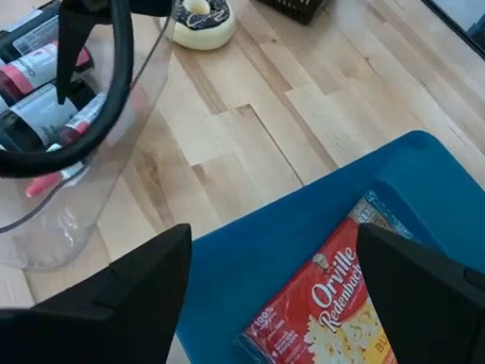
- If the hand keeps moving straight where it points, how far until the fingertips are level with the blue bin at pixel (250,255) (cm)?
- Close to 14cm.
